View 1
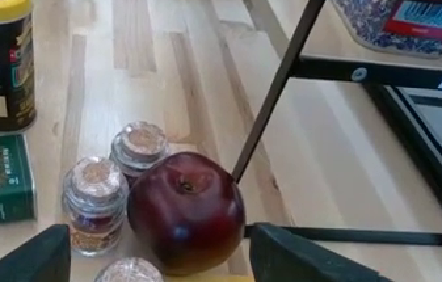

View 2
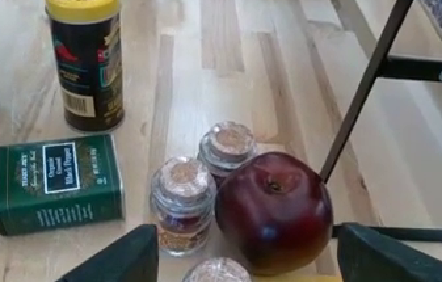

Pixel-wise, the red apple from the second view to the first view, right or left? left
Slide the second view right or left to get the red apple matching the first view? left
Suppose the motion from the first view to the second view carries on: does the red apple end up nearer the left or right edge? right
